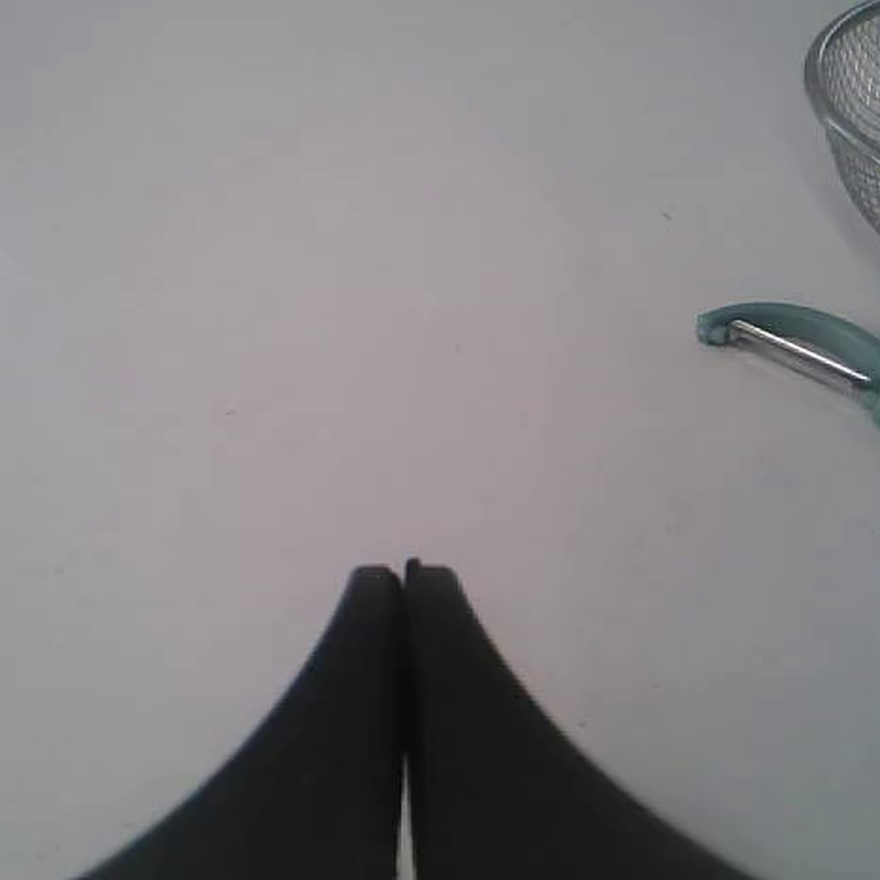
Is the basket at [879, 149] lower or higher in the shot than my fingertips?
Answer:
Higher
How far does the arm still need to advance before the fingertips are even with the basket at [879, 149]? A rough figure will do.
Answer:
22 centimeters
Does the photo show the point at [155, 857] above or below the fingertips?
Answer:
Below
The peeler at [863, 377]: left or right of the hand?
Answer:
Right
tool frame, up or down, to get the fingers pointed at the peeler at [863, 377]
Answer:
Down
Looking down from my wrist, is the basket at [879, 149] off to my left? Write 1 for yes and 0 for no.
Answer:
0
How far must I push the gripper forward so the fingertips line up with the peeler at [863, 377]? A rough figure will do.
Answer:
20 centimeters
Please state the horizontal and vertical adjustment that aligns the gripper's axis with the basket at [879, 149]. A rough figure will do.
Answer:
Right 16 centimeters, up 4 centimeters
